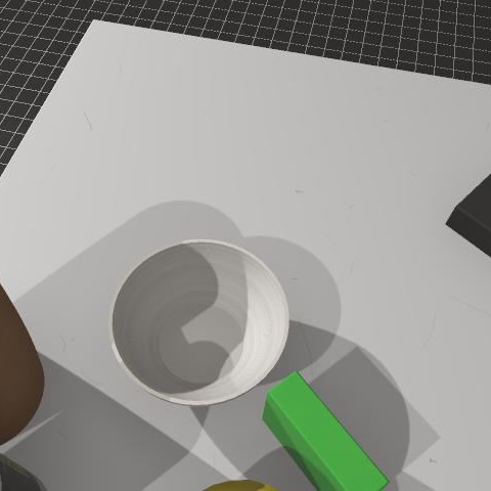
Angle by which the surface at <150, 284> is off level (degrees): 61°
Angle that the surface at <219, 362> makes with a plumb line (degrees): 90°
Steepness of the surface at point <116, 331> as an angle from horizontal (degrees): 73°
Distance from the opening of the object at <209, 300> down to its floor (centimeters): 3 centimeters
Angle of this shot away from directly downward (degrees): 32°
